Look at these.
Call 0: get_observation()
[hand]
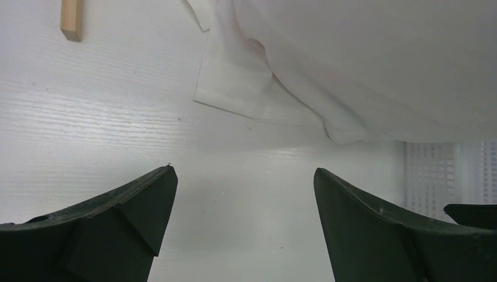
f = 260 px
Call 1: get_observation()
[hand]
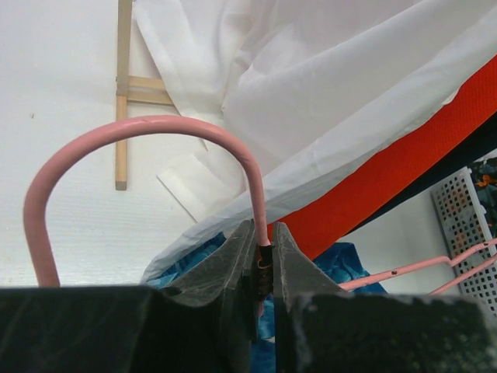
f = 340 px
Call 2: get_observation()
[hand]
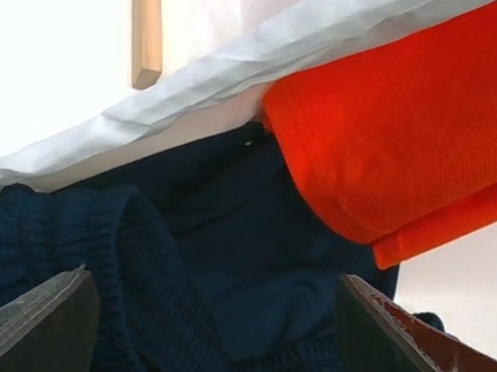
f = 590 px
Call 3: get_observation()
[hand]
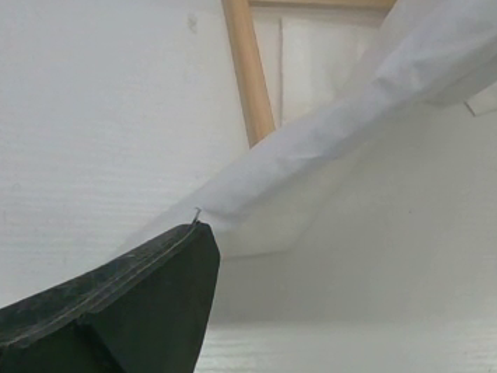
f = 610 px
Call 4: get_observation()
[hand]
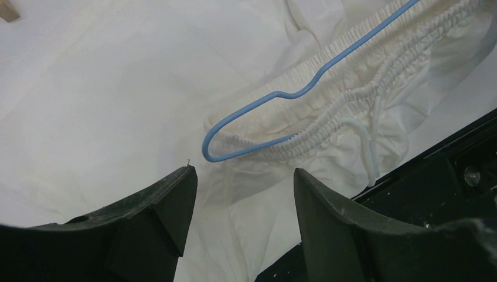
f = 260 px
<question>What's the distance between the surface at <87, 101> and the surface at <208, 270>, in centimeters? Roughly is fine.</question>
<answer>Estimated: 22 centimetres.</answer>
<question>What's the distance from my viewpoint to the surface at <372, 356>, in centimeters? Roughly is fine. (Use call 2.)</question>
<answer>Roughly 11 centimetres from the viewpoint.</answer>
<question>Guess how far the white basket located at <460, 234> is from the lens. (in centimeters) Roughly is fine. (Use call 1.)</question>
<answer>About 53 centimetres.</answer>
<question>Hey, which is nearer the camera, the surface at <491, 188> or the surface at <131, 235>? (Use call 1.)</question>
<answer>It looks like the surface at <131, 235> is nearer.</answer>
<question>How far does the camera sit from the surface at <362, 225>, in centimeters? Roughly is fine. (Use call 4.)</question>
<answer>Somewhere near 7 centimetres.</answer>
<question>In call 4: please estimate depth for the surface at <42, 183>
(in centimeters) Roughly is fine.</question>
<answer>Approximately 24 centimetres.</answer>
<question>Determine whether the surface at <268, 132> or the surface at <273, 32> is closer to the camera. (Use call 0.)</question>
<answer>The surface at <273, 32> is the nearer one.</answer>
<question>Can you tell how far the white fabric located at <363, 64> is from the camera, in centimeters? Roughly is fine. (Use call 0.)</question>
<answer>19 centimetres.</answer>
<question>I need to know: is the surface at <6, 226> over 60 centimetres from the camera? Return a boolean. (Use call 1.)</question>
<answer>False</answer>
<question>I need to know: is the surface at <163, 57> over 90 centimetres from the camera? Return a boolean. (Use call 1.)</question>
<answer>False</answer>
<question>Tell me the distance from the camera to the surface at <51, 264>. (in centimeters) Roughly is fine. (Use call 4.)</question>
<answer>Roughly 5 centimetres from the viewpoint.</answer>
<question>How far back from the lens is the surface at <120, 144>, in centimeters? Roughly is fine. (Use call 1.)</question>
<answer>Depth: 43 centimetres.</answer>
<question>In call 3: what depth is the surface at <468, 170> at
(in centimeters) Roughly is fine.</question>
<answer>It's 42 centimetres away.</answer>
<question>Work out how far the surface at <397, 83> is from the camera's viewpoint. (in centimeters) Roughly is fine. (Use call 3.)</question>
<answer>17 centimetres from the camera.</answer>
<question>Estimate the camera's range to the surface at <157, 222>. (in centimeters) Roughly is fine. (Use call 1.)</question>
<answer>It's 42 centimetres away.</answer>
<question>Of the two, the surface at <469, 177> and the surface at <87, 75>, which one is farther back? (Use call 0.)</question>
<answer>My answer is the surface at <469, 177>.</answer>
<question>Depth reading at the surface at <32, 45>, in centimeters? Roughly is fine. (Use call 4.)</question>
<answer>About 25 centimetres from the camera.</answer>
